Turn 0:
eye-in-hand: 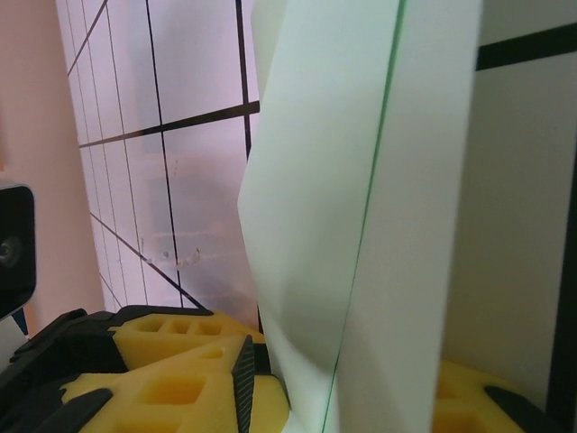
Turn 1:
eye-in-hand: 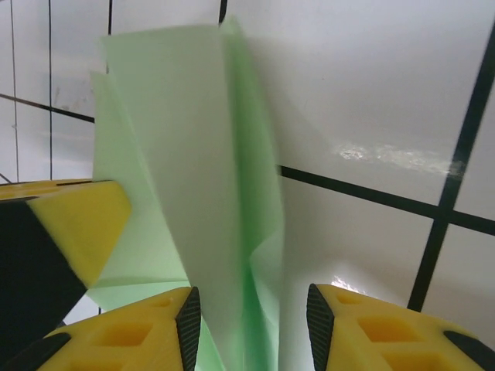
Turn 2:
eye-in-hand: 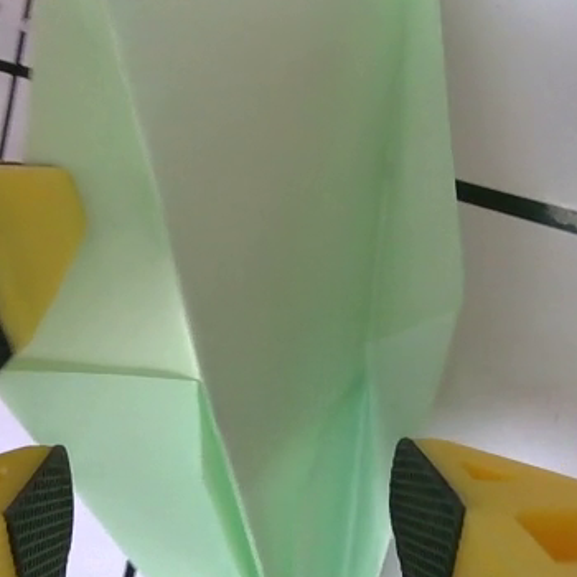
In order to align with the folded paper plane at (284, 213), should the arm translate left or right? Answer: Right
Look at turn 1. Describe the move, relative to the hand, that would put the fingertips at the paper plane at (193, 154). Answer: 2.2 cm to the left, 3.3 cm up, 3.8 cm forward
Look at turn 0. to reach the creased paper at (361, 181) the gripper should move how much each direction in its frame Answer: 1.3 cm to the right, 4.7 cm up, 0.1 cm forward
